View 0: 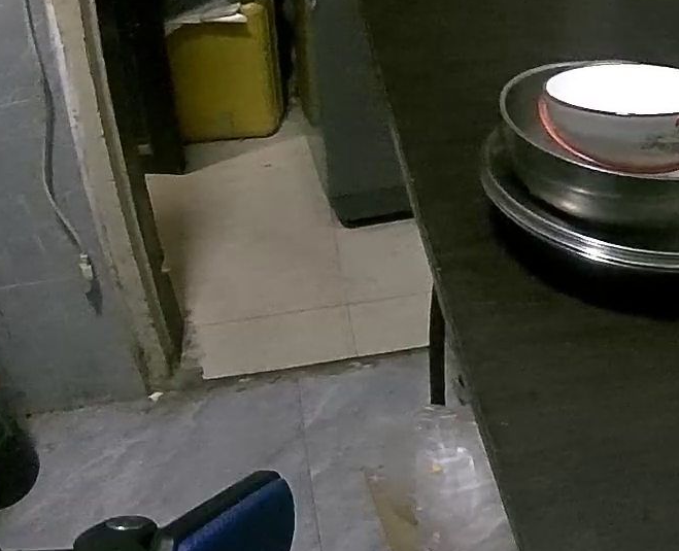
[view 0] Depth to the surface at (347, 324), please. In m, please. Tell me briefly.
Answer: The depth is 1.44 meters.
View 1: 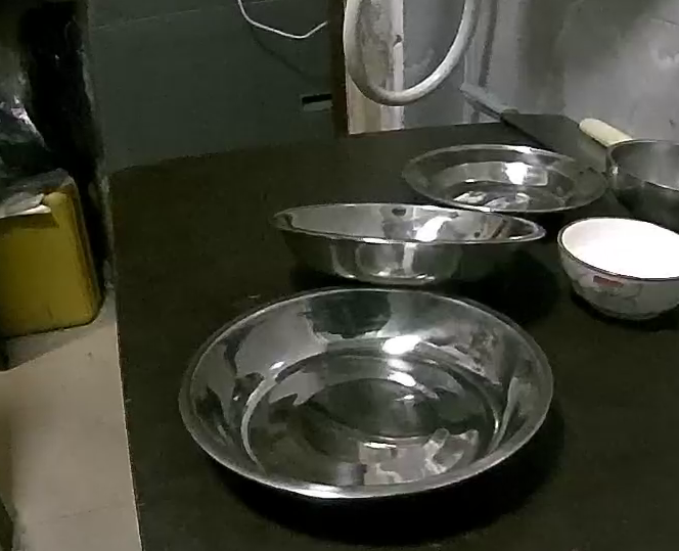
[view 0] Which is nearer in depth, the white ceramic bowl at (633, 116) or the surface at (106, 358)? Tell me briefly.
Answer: The nearer one is the white ceramic bowl at (633, 116).
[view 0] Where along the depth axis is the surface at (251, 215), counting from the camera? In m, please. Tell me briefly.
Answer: The depth is 1.75 meters.
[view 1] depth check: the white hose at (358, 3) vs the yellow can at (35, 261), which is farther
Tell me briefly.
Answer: The yellow can, I'd say.
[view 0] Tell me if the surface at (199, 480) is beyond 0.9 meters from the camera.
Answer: Yes
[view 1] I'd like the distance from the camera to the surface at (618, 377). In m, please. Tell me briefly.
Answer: Estimated at 0.38 meters.
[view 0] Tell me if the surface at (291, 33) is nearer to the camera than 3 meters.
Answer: Yes
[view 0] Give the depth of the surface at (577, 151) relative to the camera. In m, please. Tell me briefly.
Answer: I'd estimate 0.34 meters.
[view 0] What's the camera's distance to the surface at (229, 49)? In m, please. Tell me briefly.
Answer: Somewhere near 1.82 meters.
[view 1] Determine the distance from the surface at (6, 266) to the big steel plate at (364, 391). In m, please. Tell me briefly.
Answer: Approximately 1.62 meters.
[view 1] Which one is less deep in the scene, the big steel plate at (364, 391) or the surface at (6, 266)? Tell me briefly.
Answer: The big steel plate at (364, 391).
